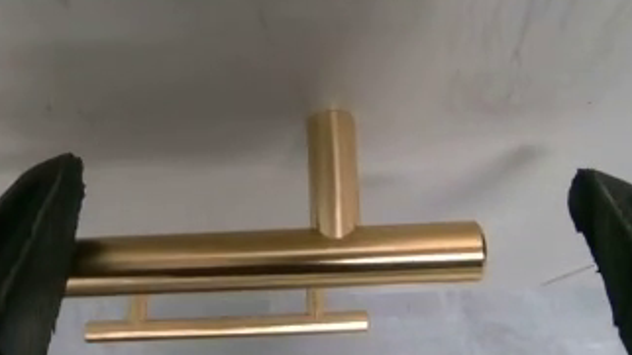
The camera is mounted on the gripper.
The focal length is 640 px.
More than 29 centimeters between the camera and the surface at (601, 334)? yes
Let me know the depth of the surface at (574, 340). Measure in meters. 0.544
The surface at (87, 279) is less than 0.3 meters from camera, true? yes
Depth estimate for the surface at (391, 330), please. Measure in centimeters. 54.0
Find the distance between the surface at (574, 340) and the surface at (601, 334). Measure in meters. 0.024
